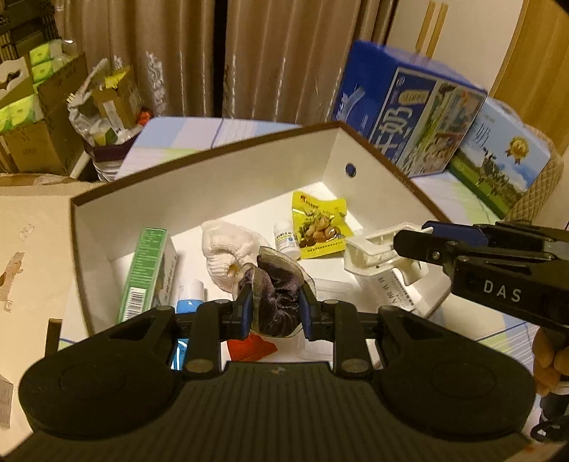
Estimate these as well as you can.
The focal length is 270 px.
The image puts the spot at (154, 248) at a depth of 24.8 cm.
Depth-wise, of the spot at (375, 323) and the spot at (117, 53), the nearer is the spot at (375, 323).
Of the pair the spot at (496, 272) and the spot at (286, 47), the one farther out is the spot at (286, 47).
